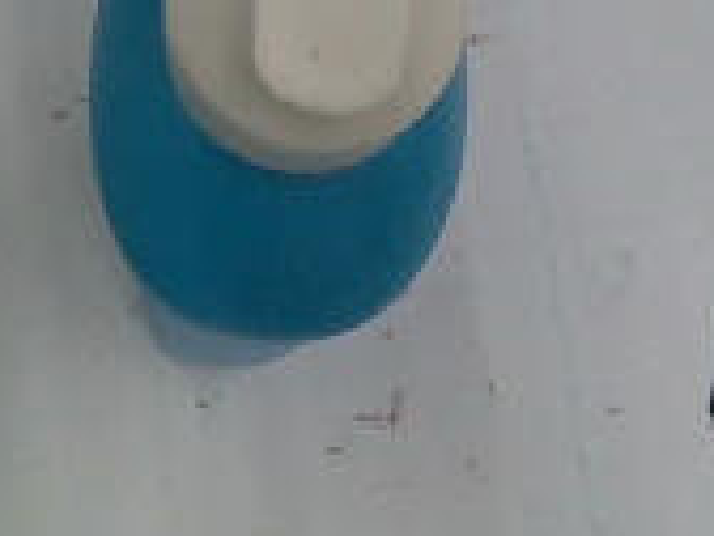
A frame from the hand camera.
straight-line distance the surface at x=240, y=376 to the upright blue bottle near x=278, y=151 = 0.19 metres
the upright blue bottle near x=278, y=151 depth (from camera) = 0.10 metres
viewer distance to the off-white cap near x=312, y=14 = 0.09 metres
